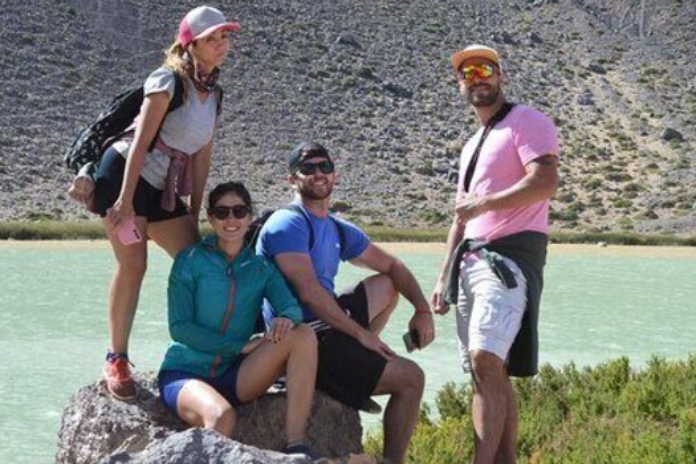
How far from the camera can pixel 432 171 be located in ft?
160

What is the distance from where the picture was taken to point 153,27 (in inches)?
2168

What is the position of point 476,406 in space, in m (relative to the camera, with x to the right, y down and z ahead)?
(0.56, 0.76, 6.99)

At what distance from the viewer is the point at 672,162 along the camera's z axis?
51.2 metres

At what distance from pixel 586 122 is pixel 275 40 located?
11.2 metres

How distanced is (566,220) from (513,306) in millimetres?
38986

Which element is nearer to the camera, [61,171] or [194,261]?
[194,261]

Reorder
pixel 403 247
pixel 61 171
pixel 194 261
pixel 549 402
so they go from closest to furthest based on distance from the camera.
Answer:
pixel 194 261
pixel 549 402
pixel 403 247
pixel 61 171

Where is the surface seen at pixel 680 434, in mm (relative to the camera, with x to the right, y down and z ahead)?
(1881, 1145, 8977)

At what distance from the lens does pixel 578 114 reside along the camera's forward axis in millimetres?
55167

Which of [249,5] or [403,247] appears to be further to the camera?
[249,5]

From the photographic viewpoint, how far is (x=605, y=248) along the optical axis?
3923 cm

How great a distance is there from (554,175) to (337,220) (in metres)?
1.03

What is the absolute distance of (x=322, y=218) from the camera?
7148mm

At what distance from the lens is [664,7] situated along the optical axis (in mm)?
65417

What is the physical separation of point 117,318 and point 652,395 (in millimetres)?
4877

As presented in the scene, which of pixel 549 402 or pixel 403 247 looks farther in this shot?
pixel 403 247

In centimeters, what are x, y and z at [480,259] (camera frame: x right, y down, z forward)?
(59, 12, 706)

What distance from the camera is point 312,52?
55.5 m

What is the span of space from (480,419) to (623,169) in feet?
146

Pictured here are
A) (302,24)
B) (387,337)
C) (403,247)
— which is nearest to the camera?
(387,337)

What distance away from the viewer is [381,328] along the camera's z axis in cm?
752

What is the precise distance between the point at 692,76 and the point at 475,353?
5497 centimetres
